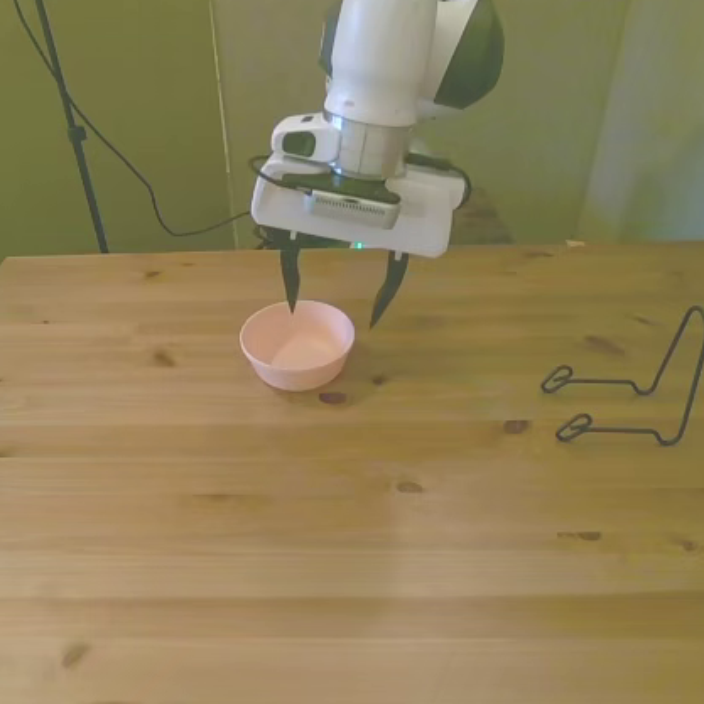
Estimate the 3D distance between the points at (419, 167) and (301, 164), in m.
0.113
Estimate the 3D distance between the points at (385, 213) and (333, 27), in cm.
17.8
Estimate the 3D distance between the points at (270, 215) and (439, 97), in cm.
20.5
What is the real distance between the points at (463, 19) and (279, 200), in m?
0.245
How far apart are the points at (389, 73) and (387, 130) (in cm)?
4.9
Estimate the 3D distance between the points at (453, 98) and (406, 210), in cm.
12.5
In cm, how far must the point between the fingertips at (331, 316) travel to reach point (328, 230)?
10.8
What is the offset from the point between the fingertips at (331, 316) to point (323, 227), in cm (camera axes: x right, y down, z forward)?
-1.1, -9.0, -6.5
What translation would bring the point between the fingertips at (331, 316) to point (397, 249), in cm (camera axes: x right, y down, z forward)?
6.2, -6.9, -6.6
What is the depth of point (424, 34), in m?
0.560
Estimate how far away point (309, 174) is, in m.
0.635
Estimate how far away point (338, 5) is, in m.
0.626
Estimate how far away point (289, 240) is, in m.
0.683
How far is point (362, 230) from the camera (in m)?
0.657
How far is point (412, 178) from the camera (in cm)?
63.0
